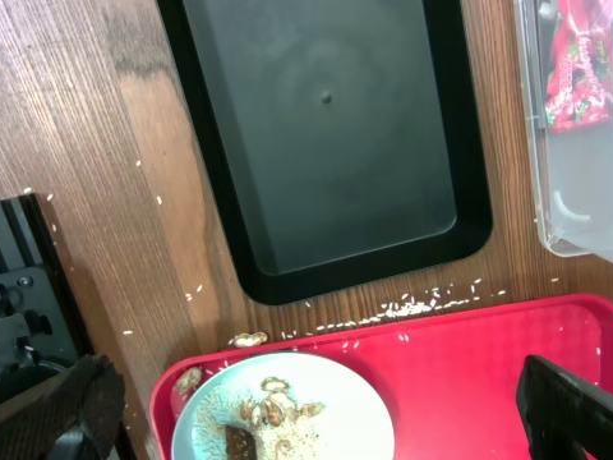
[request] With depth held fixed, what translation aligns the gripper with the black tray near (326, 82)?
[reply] right: 0.4 centimeters; up: 3.6 centimeters
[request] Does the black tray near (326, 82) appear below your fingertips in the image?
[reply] no
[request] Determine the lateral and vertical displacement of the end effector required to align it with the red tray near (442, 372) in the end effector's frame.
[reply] right: 10.7 centimeters; down: 20.0 centimeters
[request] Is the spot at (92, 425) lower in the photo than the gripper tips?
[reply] yes
